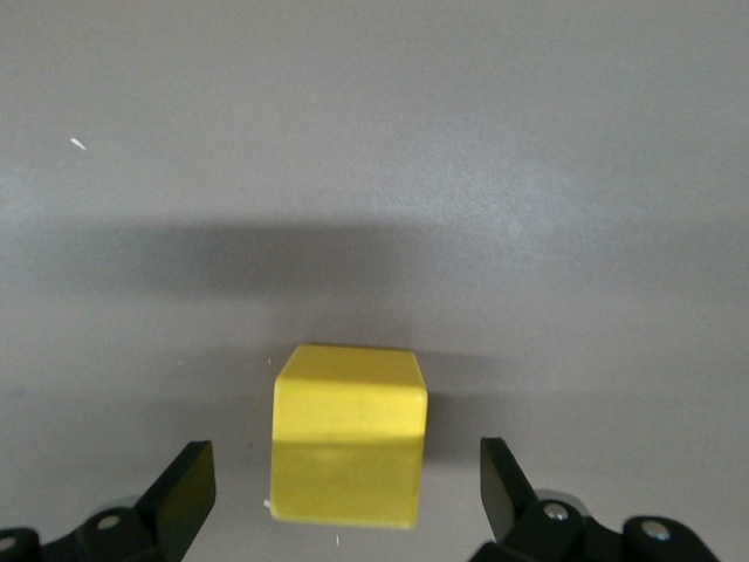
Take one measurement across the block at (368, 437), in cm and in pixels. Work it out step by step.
Actual span ≈ 5.0 cm
Endpoints: (272, 432), (424, 440)
Span in pixels = √((424 − 272)² + (440 − 432)²) = 152 px
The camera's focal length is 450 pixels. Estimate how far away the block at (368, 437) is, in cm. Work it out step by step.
Depth = focal length × actual span ÷ span in pixels = 450 × 5.0 ÷ 152 = 14.8 cm
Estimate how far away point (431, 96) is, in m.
0.183
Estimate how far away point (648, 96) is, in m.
0.184
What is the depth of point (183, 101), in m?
0.182
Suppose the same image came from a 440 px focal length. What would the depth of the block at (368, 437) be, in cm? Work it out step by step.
Depth = focal length × actual span ÷ span in pixels = 440 × 5.0 ÷ 152 = 14.5 cm
